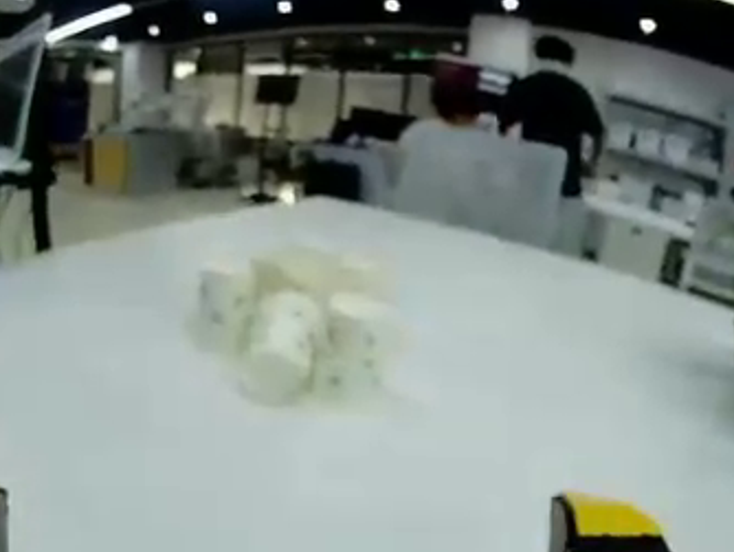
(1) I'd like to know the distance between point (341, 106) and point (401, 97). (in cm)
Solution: It comes to 79.5cm.
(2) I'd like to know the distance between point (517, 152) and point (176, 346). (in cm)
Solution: It comes to 100.5cm.
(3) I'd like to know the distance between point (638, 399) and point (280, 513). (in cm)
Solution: It comes to 41.6cm.
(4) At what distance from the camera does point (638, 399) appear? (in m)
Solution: Somewhere near 0.456m.
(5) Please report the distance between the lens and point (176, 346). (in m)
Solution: Roughly 0.431m from the viewpoint.
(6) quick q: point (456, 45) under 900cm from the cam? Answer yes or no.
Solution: Yes.
